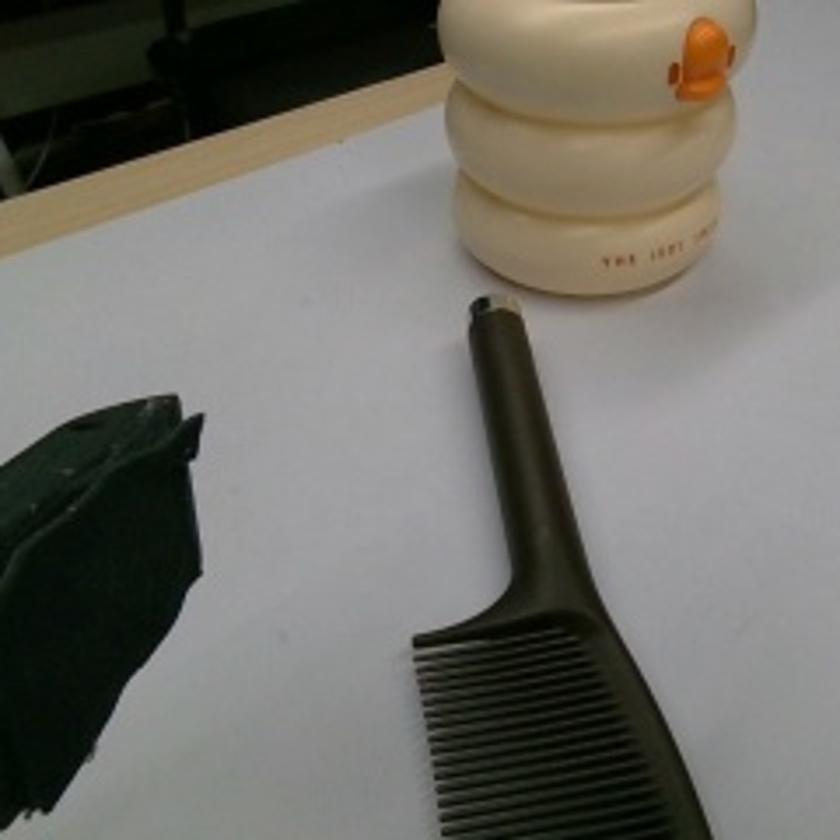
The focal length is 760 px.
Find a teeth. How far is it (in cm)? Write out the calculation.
Pixel: (544, 775)
Edge pixels: (437, 758), (627, 729)
Apparent size = √((627 - 437)² + (758 - 729)²) = 192 px
Actual size ≈ 4.0 cm
Distance = focal length · actual size / apparent size = 760 · 4.0 / 192 = 15.8 cm
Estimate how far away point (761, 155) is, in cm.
36.1
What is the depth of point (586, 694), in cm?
16.4
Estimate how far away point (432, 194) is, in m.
0.34
